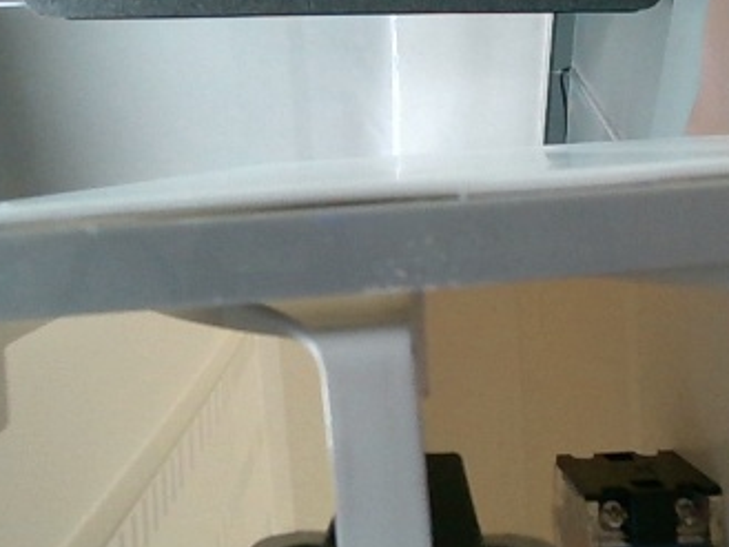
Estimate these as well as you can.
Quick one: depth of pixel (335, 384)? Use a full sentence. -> Pixel (335, 384) has a depth from the camera of 4.3 inches.
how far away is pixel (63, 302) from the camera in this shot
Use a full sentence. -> The camera depth at pixel (63, 302) is 4.0 inches.
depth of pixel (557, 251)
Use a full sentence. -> The camera depth at pixel (557, 251) is 3.9 inches.
